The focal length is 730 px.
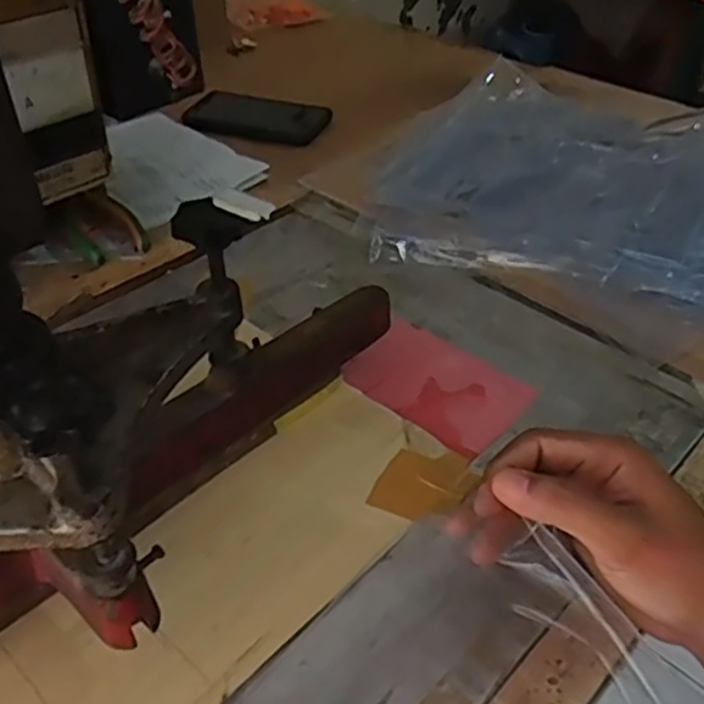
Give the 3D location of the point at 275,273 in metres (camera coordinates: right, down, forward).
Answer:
(-0.063, -0.065, 0.611)

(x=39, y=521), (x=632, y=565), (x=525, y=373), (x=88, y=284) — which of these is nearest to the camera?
(x=39, y=521)

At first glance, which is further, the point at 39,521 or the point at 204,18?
the point at 204,18

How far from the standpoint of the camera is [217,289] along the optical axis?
0.37 metres

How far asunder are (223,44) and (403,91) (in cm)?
32.4

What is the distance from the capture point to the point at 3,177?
24.0 centimetres

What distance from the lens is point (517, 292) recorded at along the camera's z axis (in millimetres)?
585

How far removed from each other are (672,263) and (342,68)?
0.52 m

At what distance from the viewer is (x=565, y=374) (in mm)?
518

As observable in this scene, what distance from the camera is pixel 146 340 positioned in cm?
34.4

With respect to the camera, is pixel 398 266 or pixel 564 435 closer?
pixel 564 435

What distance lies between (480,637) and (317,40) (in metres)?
0.85

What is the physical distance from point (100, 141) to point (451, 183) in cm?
30.7

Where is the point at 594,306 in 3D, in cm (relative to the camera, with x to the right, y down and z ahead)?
(18.3, -3.4, 55.4)

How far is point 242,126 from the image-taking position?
801mm

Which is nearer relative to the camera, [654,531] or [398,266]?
[654,531]

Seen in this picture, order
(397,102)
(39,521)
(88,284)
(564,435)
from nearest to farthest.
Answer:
(39,521), (564,435), (88,284), (397,102)

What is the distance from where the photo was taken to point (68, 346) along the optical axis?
0.32m

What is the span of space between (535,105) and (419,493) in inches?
21.54

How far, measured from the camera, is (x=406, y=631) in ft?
1.20

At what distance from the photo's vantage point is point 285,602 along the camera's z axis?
37.7cm

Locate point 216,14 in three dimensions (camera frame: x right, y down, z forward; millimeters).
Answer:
(-189, -471, 1022)

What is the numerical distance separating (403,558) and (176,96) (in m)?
0.41
